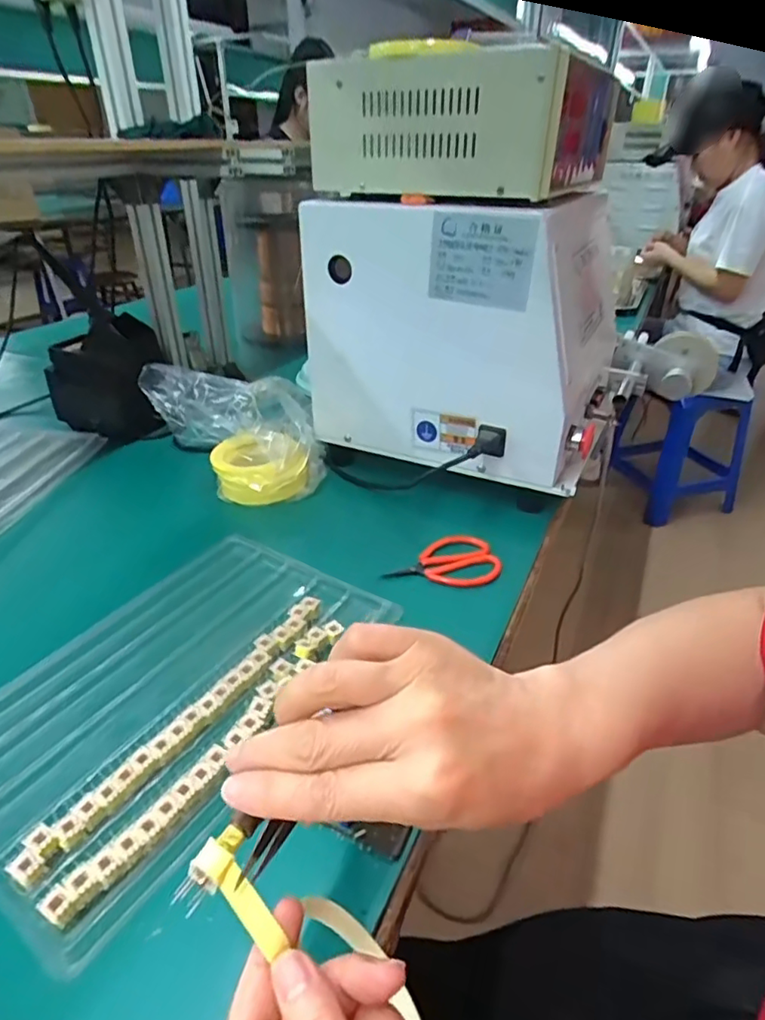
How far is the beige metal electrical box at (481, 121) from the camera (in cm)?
60.0
